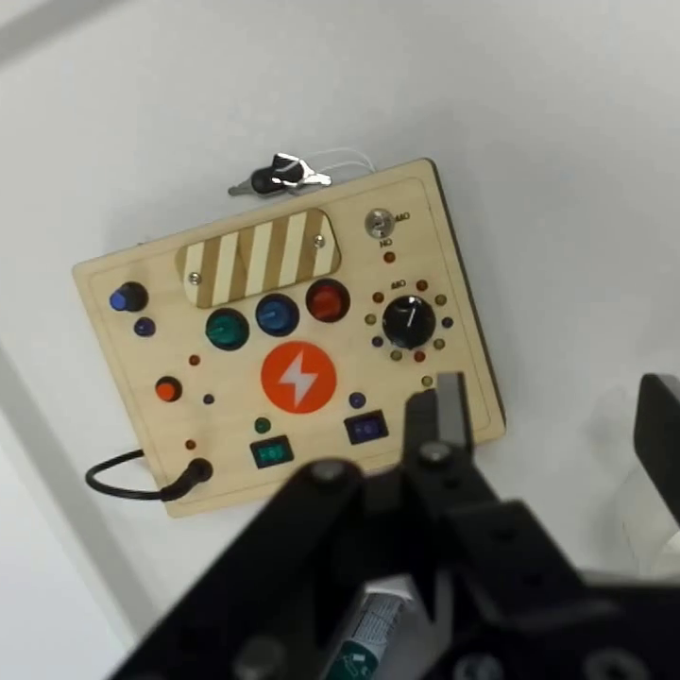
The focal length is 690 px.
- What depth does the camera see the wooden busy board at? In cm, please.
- Approximately 36.2 centimetres.
